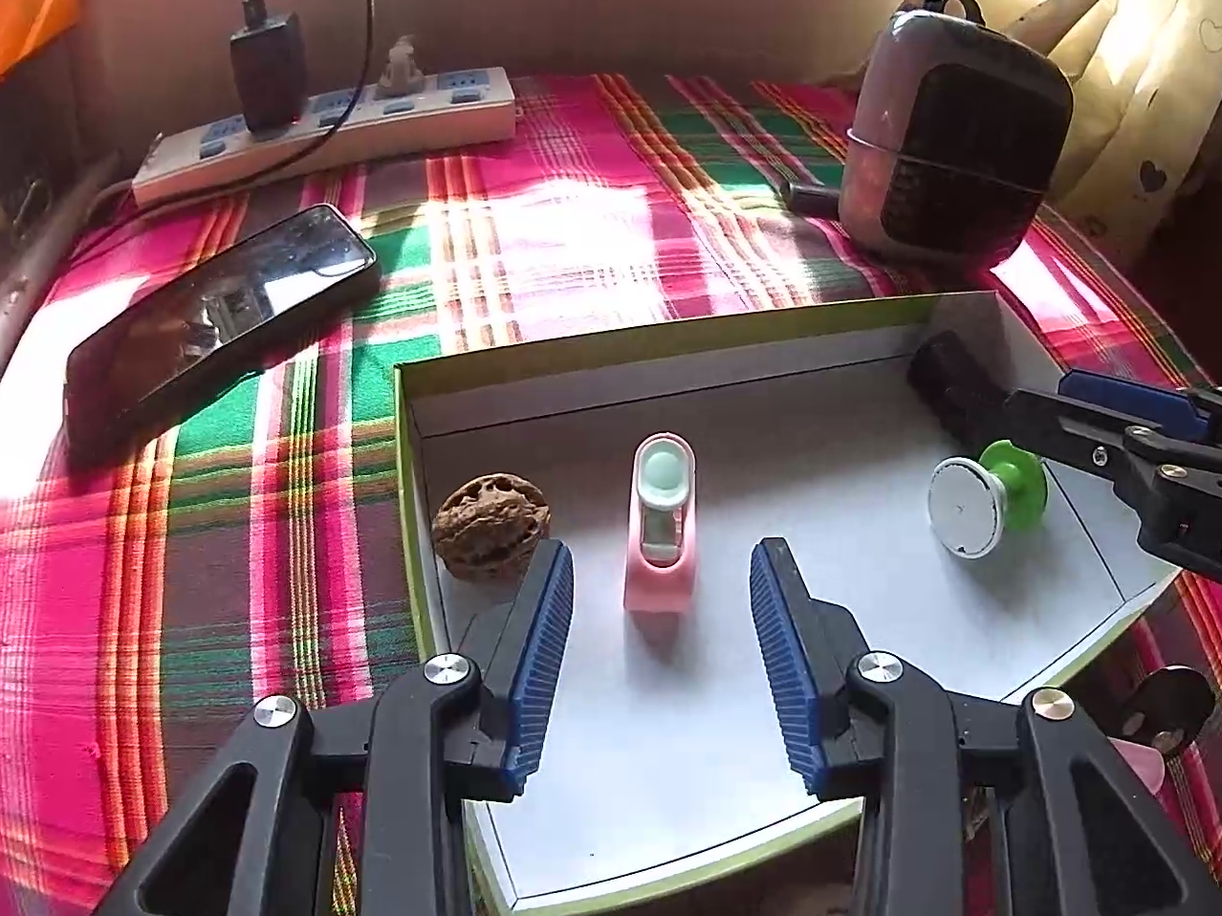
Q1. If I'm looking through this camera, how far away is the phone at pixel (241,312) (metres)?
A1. Close to 0.195 m.

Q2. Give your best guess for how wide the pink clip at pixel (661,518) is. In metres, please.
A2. It measures about 0.018 m.

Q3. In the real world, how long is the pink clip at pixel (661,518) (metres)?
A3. Estimated 0.050 m.

